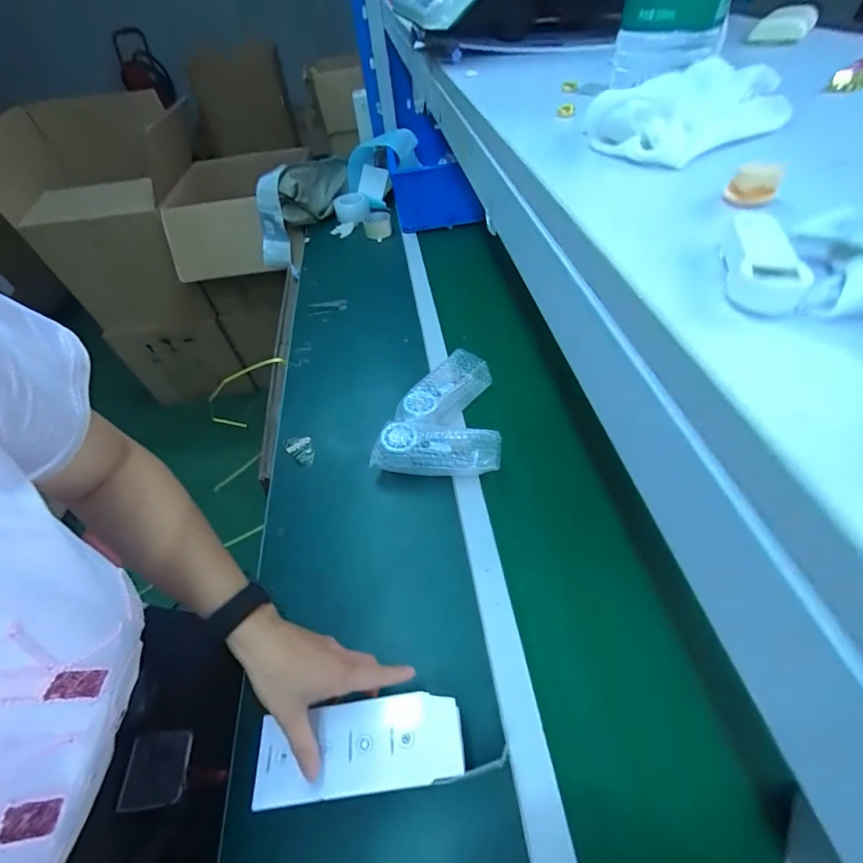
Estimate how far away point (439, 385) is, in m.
0.693
